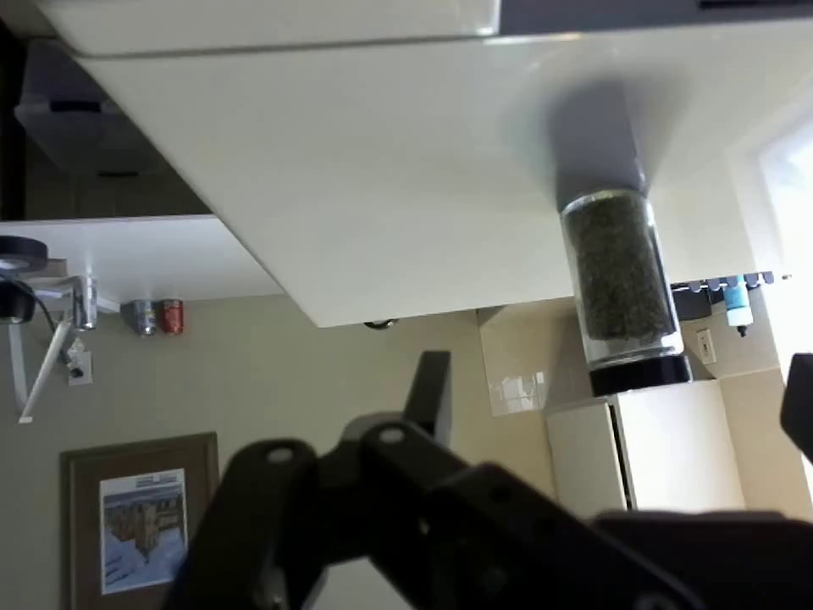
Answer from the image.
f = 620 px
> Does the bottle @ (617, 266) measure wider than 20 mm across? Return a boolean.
true
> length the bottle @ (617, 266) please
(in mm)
88 mm
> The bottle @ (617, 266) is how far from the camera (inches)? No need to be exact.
10 in
